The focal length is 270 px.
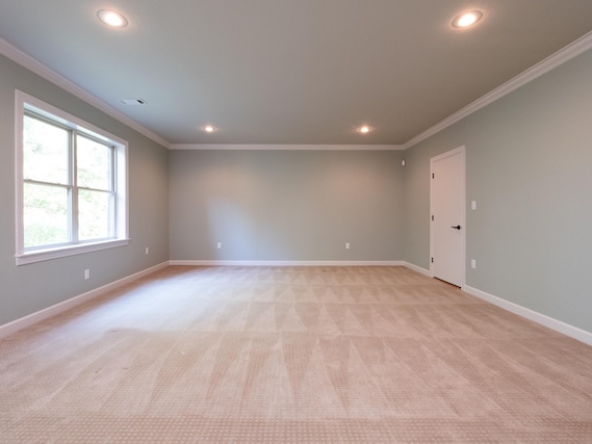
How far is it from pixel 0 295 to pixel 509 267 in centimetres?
513

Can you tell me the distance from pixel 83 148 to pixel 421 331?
182 inches

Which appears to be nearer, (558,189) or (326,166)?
(558,189)

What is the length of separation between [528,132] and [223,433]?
12.5 ft

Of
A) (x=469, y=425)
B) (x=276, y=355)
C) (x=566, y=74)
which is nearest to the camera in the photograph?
(x=469, y=425)

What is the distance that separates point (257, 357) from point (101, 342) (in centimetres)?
139

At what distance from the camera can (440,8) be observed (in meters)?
1.94

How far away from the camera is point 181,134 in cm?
498

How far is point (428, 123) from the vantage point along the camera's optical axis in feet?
14.4

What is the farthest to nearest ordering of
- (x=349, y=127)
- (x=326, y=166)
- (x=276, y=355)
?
1. (x=326, y=166)
2. (x=349, y=127)
3. (x=276, y=355)

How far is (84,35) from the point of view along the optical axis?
7.22 feet

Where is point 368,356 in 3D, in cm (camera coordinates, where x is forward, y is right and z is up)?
(210, 57, -105)

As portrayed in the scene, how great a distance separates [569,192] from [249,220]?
15.8ft

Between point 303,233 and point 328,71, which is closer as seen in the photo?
point 328,71

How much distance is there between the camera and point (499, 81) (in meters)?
3.00

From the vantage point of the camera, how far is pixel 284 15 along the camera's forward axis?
1.99m

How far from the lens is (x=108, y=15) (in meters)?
1.98

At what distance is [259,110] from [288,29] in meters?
1.72

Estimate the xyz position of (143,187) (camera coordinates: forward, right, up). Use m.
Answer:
(4.74, -2.73, 0.61)

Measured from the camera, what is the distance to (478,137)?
11.8ft

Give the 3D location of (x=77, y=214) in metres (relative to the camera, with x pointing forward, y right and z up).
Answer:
(3.37, -2.78, 0.09)

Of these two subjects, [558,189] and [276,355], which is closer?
[276,355]

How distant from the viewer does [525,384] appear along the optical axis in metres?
1.76
